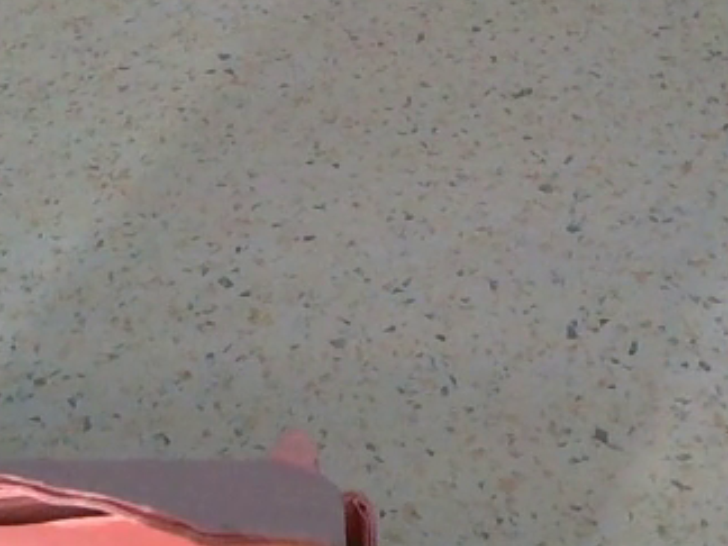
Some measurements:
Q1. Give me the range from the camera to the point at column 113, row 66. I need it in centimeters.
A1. 32.4 cm

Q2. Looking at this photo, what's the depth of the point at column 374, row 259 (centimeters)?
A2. 25.9 cm

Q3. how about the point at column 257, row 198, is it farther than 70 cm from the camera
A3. No

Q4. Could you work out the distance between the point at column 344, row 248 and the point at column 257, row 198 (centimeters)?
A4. 3.6 cm

